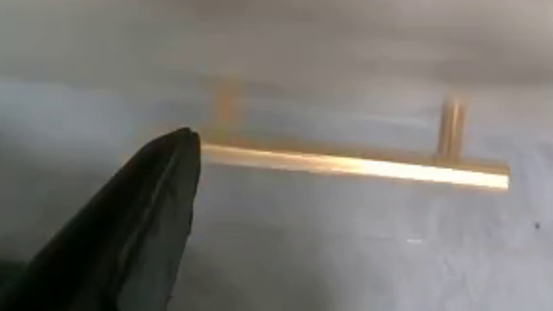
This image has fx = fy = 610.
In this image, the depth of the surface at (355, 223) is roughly 27.8 in.
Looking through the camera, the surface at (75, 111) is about 28.0 in away.
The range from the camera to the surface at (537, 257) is 27.3 in.
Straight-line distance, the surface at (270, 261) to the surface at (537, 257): 12.4 in.
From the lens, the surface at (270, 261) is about 27.9 in away.
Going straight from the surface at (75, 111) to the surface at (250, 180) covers 7.9 in.
